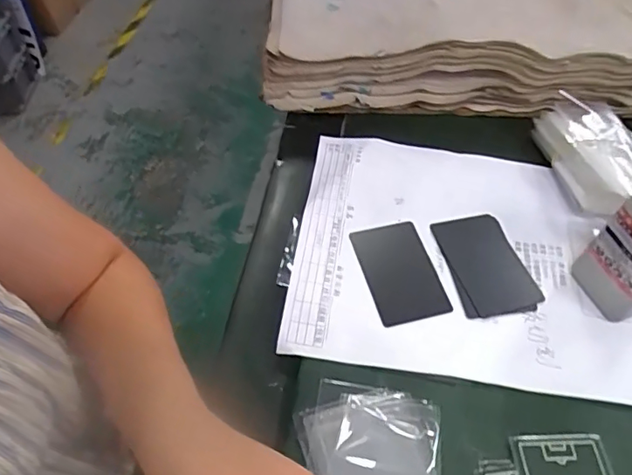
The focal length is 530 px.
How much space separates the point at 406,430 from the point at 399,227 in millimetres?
165

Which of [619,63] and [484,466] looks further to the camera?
[619,63]

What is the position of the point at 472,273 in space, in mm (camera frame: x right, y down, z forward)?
(118, 27, 401)

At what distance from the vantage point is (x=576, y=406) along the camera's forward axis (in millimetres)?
343

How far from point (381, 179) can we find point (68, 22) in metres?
1.78

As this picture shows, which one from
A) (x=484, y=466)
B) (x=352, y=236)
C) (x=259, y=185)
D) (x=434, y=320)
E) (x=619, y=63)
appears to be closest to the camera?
(x=484, y=466)

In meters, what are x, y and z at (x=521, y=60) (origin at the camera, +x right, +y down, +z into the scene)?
(0.181, -0.155, 0.467)

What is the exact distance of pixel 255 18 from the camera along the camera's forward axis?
1.81 metres

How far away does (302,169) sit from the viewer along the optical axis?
19.08 inches

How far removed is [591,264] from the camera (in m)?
0.38

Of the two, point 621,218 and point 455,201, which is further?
point 455,201

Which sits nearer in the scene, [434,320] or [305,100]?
[434,320]

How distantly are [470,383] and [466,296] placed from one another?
6.8 cm

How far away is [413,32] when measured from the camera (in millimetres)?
469

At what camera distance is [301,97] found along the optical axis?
49.3cm

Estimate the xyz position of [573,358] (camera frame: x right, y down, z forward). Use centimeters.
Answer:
(17.8, 8.3, 36.5)

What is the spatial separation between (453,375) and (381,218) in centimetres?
13.7

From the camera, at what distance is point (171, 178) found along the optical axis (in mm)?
1516

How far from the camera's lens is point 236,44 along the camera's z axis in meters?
1.82

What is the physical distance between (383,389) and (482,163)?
235 mm

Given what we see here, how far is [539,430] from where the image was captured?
331 millimetres

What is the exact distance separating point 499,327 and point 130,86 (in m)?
1.61

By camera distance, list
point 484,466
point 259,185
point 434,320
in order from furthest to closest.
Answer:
point 259,185 > point 434,320 > point 484,466
